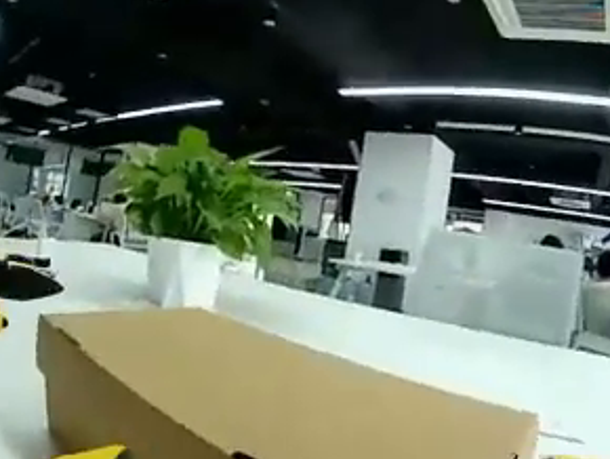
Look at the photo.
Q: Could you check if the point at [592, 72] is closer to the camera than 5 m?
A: yes
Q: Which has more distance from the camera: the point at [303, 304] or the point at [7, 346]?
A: the point at [303, 304]
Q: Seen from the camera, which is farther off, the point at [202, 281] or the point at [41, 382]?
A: the point at [202, 281]
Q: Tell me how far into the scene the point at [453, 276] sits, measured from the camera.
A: 1.151 m
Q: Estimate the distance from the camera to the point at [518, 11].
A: 2.243 m
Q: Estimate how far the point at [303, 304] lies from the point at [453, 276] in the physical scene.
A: 0.419 m
